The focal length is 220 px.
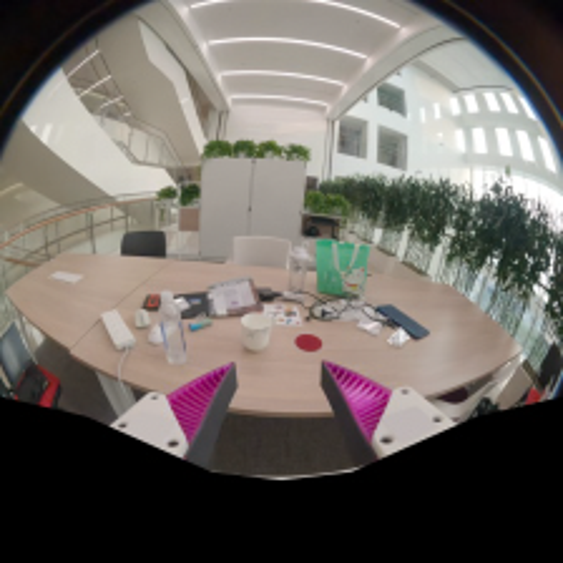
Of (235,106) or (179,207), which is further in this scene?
(235,106)

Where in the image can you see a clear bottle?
(172, 335)

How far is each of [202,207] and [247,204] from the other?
0.71m

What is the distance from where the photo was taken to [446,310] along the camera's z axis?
101.2 centimetres

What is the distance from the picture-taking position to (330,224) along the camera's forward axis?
3.69 meters

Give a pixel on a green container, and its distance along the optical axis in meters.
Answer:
(340, 260), 1.023 meters

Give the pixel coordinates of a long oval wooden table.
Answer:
(202, 373)

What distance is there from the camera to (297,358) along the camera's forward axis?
0.63 meters

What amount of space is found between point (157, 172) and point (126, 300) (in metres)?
5.33

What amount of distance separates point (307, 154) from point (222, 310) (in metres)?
3.10

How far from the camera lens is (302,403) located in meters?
0.47

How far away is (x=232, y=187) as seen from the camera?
302.4 centimetres

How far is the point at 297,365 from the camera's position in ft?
1.96

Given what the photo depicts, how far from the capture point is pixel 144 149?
3864 mm

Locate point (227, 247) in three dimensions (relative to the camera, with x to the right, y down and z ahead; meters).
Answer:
(-0.873, -0.515, 3.363)

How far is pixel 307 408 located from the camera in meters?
0.45

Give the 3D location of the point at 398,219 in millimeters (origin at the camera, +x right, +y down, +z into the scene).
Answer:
(2067, -1081, 3442)

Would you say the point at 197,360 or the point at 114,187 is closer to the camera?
the point at 197,360

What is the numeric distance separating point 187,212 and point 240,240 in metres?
2.35

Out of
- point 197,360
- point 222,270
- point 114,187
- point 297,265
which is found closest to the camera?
point 197,360

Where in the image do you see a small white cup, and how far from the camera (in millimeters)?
(257, 330), 601 millimeters
